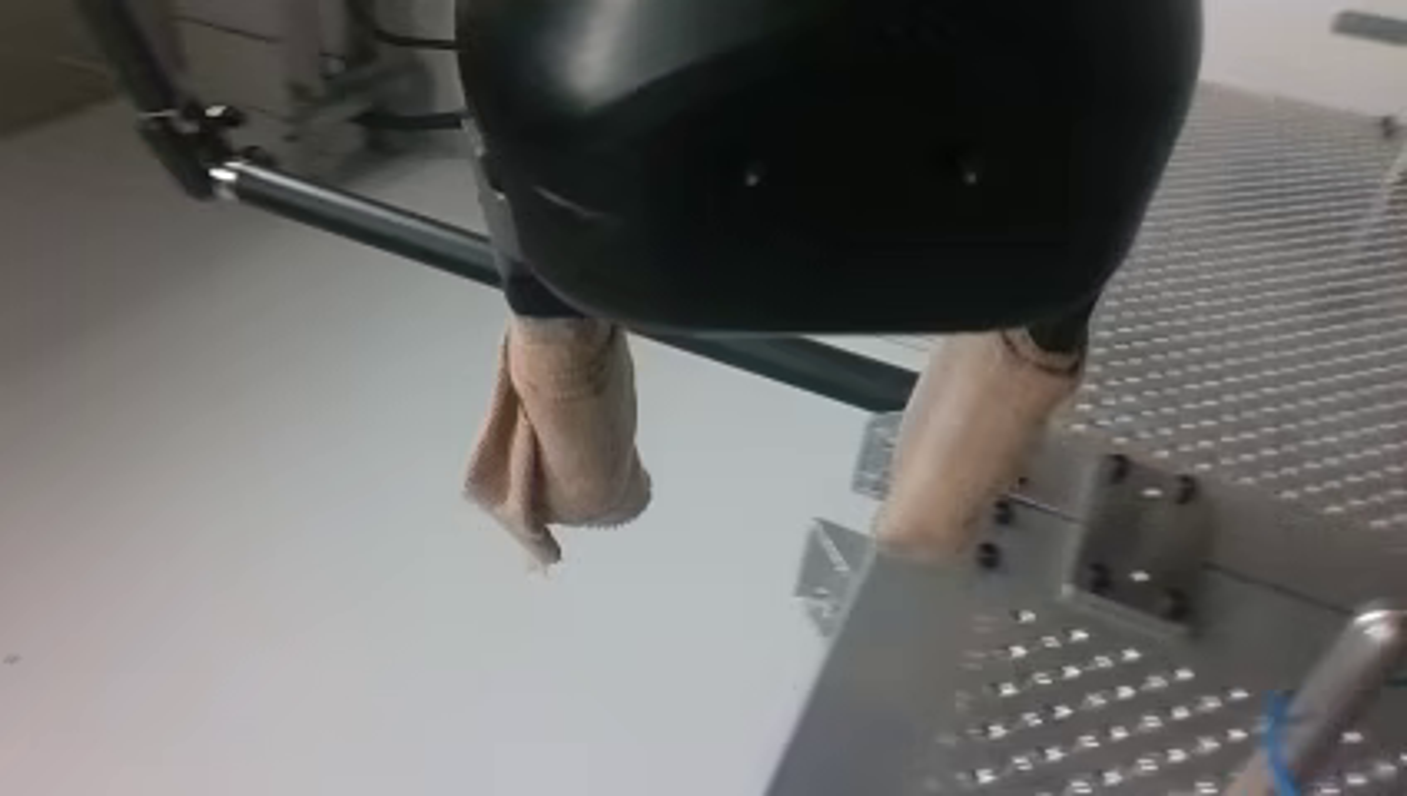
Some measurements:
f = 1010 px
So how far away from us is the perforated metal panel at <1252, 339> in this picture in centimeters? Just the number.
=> 59.0
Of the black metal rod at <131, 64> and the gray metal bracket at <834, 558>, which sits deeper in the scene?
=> black metal rod
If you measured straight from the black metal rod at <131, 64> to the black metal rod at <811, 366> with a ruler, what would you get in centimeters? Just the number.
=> 45.7
